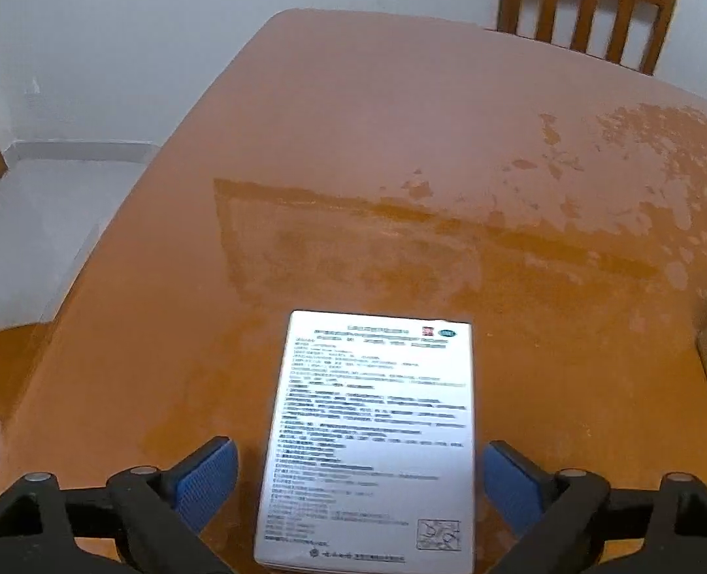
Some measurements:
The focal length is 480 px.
Query: Depth reading at the spot at (525, 406)?
Result: I'd say 195 millimeters.
Query: Quick sanity check: the spot at (266, 314) more than 100 millimeters out from the camera?
Result: yes
Query: What is the depth value of the spot at (672, 142)?
Result: Estimated at 340 millimeters.
